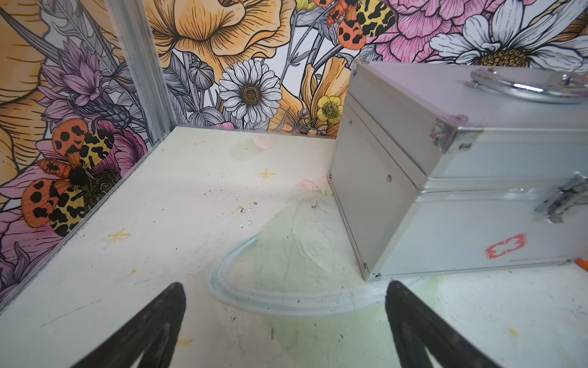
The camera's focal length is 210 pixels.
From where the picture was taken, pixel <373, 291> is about twenty-one centimetres away.
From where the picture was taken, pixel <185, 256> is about twenty-two centimetres away.
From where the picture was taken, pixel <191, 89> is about forty-three centimetres away.
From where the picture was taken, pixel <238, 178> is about thirty-two centimetres away.
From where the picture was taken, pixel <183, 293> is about ten centimetres away.
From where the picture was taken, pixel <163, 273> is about twenty-one centimetres away.
